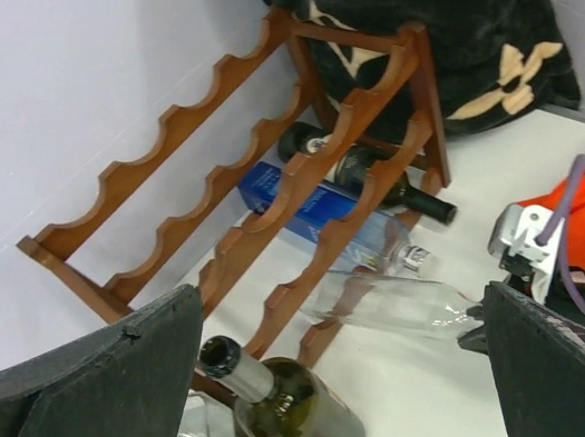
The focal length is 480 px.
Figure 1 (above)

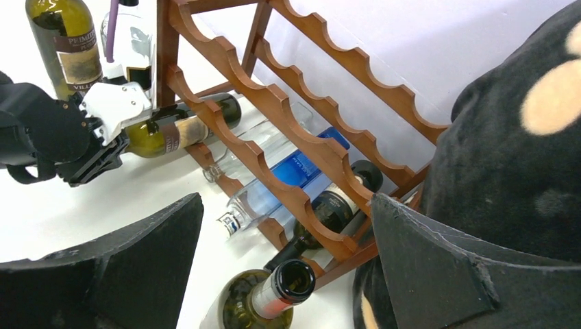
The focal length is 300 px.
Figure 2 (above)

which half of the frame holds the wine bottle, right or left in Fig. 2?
left
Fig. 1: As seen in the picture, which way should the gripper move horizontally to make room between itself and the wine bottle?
left
